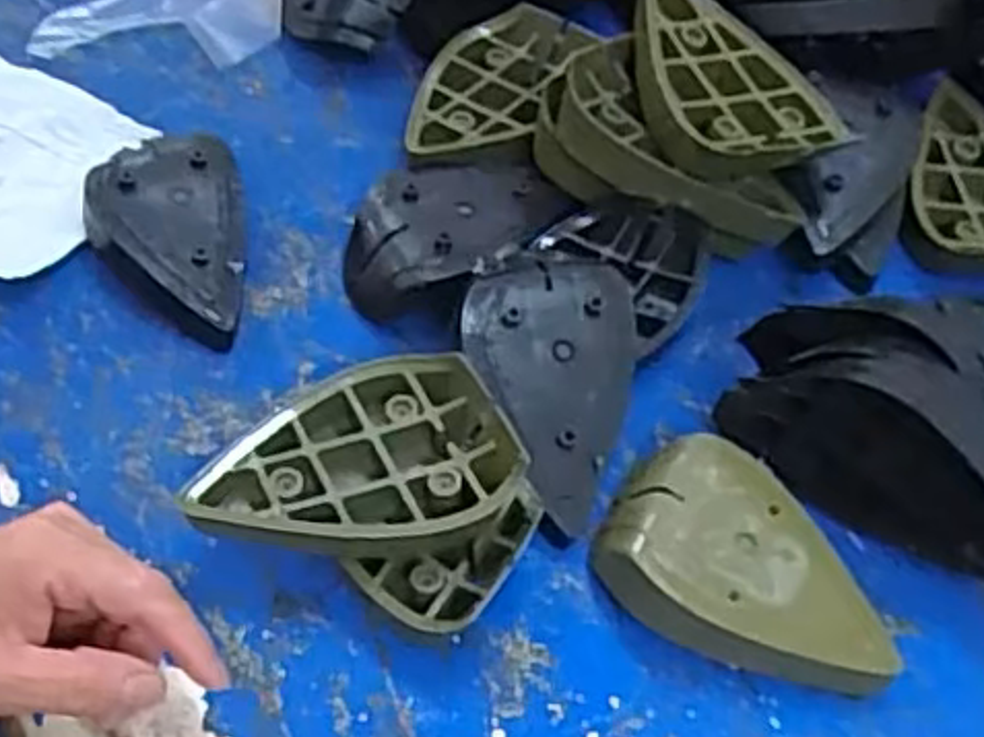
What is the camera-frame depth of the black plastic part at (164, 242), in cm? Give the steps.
Opposite edges: (209, 134), (209, 347)
Real span across the line of sight ≈ 10.1 cm
Span in the image = 347 - 134 = 213 px
Focal length ≈ 1180 px
Distance from the camera = focal length × real span / span in the image = 1180 × 10.1 / 213 = 56.0 cm
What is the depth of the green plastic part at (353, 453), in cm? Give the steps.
Opposite edges: (199, 526), (459, 356)
Real span across the line of sight ≈ 12.2 cm
Span in the image = √((459 - 199)² + (526 - 356)²) = 311 px
Distance from the camera = focal length × real span / span in the image = 1180 × 12.2 / 311 = 46.3 cm
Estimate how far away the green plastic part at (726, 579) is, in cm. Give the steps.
Opposite edges: (618, 489), (898, 675)
Real span across the line of sight ≈ 13.3 cm
Span in the image = √((898 - 618)² + (675 - 489)²) = 336 px
Distance from the camera = focal length × real span / span in the image = 1180 × 13.3 / 336 = 46.7 cm
